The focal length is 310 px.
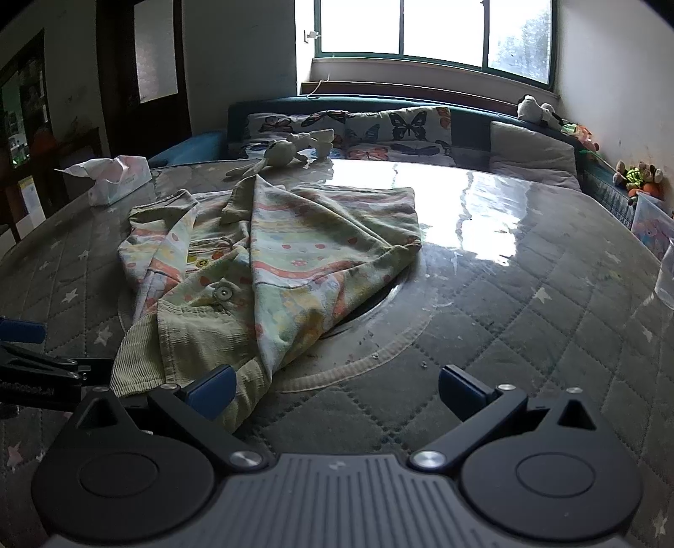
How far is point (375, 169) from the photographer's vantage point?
1.693ft

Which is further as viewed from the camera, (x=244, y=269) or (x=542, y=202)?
(x=542, y=202)

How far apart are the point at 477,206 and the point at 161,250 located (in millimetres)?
394

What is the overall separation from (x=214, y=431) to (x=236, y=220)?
1.060 ft

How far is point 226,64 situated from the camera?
1516 mm

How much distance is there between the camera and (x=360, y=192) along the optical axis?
41.0 cm

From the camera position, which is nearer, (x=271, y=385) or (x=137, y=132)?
(x=271, y=385)

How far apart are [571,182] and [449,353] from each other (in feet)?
5.875

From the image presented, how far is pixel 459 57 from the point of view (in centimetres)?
187.6

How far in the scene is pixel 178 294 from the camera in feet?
0.720

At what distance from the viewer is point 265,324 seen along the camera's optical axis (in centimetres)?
19.2

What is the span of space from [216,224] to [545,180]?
1713 mm

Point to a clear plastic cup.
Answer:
(667,274)

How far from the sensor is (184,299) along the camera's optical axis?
222 millimetres

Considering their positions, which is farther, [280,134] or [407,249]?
[280,134]

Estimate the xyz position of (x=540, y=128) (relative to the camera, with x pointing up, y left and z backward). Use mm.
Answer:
(1015, -1267, -1441)

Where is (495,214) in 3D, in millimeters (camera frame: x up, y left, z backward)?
(107, -218, -383)

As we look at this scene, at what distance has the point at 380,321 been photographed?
227 mm
